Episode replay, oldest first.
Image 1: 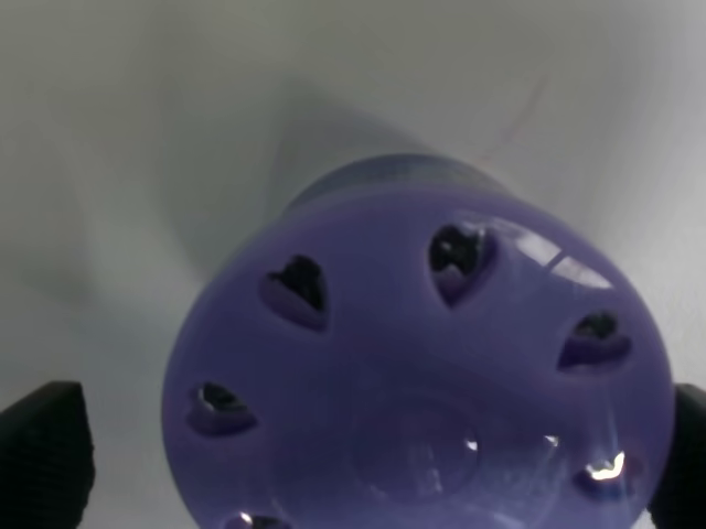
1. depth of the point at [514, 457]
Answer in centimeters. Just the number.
9.7
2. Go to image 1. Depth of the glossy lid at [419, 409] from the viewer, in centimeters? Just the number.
9.4
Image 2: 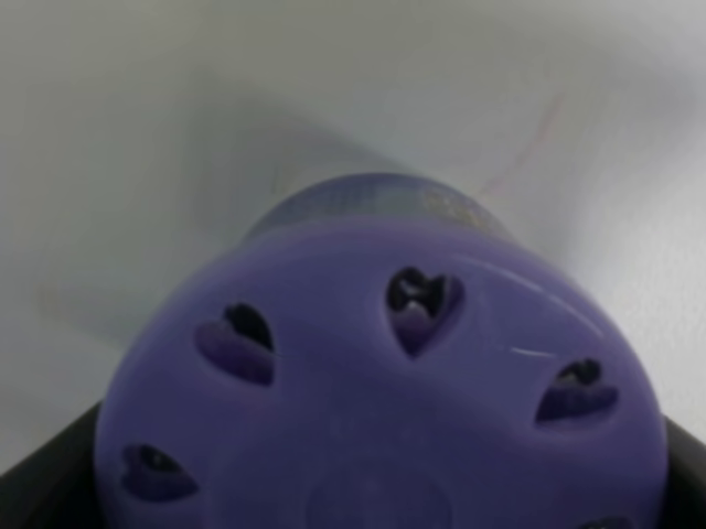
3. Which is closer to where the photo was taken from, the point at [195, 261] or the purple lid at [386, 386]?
purple lid at [386, 386]
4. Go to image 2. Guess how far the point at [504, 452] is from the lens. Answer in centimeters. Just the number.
7.8
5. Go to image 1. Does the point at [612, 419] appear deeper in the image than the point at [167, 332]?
no
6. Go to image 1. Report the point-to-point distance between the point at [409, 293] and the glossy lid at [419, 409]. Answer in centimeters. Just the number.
1.7
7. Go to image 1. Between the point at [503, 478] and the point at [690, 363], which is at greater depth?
point at [690, 363]
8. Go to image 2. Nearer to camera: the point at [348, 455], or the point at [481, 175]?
point at [348, 455]
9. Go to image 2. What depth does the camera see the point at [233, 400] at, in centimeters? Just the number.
7.7
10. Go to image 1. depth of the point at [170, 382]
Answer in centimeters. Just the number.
9.6
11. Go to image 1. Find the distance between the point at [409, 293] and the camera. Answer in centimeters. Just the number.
9.0
